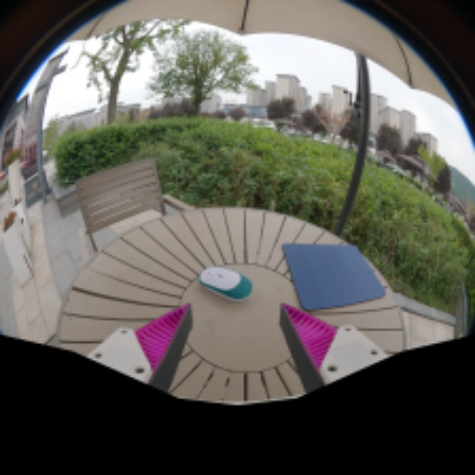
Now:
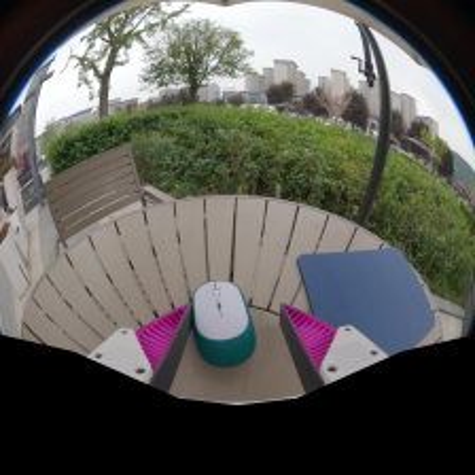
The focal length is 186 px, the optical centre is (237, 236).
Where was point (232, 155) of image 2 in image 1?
[233, 172]
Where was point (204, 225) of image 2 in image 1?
[226, 226]
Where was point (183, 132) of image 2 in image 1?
[189, 146]
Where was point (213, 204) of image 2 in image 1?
[230, 213]
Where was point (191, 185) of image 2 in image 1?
[194, 197]
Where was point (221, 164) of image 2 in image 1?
[223, 179]
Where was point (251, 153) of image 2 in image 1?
[250, 171]
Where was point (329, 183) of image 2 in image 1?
[317, 201]
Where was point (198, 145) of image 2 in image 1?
[202, 160]
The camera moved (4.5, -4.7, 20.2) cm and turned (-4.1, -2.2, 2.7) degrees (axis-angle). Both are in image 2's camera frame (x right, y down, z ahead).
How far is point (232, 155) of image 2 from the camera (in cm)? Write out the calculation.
Match in image 1: (233, 172)
Lens distortion: too large to triangulate
Depth by eye: about 164.0 cm
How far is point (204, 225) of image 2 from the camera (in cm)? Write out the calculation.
Match in image 1: (226, 226)
Lens distortion: small
With the camera's turn undone = (226, 226) rotated by (4.1, 2.2, -2.7) degrees = (232, 213)
Parallax in x = 232 - 204 = 28 px
Pixels from centre = 232 - 237 = -5 px
Depth = (focal length * move right - pixels from centre * move ahead) / parallax = (186 * 4.5 - (-5) * 20.2) / 28 = (837 - (-101)) / 28 = 938 / 28 = 33.5 cm
